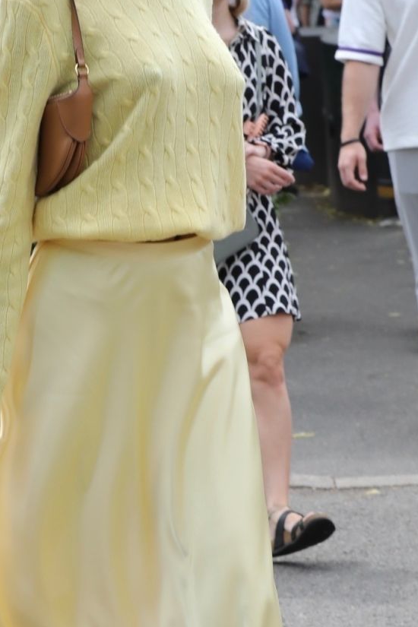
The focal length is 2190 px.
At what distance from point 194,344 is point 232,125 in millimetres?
404

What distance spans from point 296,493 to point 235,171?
379cm

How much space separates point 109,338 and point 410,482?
4054mm

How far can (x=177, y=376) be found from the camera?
12.0ft

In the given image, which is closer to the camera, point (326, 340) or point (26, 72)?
point (26, 72)

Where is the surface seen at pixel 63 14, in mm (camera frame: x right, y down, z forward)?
(-237, -486, 3577)

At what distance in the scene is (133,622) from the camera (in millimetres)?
3585

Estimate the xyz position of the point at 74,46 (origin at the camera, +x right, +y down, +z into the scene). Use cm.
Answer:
(-22, -44, 358)

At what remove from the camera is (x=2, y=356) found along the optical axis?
11.9 feet

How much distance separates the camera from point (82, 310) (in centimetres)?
366

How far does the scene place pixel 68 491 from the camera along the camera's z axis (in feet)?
11.9

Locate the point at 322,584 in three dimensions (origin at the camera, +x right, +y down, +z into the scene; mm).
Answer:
(331, 788, 6375)

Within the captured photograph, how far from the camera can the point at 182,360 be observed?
3676 mm

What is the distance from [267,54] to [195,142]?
2703 millimetres

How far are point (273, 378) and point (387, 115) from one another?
7.24 feet

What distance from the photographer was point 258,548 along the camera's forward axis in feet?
11.7

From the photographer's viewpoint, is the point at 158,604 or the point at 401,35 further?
the point at 401,35

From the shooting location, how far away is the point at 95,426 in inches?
143

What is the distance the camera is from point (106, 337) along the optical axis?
3.66 meters

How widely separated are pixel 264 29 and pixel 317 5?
13.3m

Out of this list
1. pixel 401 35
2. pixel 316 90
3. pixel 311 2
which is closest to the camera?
pixel 401 35

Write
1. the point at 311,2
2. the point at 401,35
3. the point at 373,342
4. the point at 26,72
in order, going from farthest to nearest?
the point at 311,2 > the point at 373,342 > the point at 401,35 > the point at 26,72

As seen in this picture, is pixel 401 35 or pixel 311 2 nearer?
pixel 401 35
